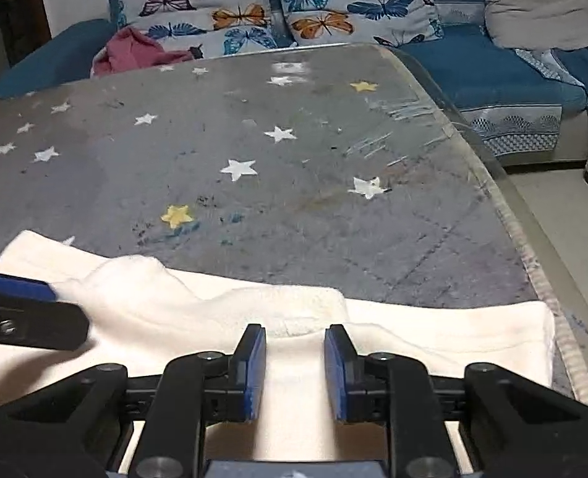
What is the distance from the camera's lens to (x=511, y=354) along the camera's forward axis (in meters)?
0.138

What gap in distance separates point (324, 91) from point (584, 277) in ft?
3.352

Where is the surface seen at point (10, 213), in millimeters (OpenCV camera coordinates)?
(-211, -18, 296)

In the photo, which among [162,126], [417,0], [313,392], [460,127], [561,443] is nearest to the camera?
[561,443]

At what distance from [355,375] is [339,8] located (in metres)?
1.751

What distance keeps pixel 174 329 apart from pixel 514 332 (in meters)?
0.119

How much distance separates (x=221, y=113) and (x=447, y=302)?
26.7 centimetres

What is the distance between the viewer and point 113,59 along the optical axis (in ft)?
4.503

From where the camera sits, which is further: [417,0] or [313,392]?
[417,0]

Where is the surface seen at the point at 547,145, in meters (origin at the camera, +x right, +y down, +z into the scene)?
(0.841, -0.304, 1.335)

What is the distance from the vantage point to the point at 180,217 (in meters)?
0.271

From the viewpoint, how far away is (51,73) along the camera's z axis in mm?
1184

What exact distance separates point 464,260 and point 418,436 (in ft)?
0.561

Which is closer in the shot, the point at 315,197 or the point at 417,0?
the point at 315,197

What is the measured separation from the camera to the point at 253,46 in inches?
58.58

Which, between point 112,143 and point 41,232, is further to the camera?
point 112,143

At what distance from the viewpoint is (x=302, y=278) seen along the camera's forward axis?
0.221 meters

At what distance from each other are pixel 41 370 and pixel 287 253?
0.439 feet

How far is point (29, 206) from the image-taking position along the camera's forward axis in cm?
29.8

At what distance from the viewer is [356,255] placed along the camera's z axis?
9.10 inches

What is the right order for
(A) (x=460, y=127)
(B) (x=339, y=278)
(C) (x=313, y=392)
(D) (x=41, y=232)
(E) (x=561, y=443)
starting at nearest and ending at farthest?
(E) (x=561, y=443)
(C) (x=313, y=392)
(B) (x=339, y=278)
(D) (x=41, y=232)
(A) (x=460, y=127)

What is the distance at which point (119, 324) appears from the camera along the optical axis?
0.165 meters

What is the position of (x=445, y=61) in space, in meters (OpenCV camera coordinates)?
(0.520, -0.605, 1.431)
